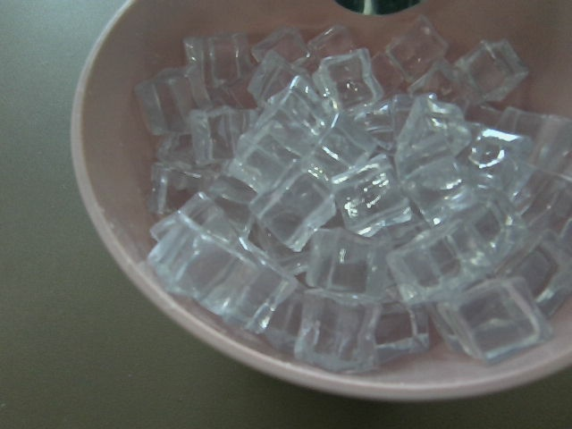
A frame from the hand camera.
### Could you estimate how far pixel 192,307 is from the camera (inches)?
About 4.6 inches

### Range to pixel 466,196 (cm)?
About 14.9 centimeters

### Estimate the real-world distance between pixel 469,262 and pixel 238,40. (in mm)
About 144 millimeters

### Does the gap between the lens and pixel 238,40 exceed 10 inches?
Nope

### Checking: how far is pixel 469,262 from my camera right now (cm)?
About 13.5 centimeters

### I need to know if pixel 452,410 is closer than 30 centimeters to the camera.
Yep

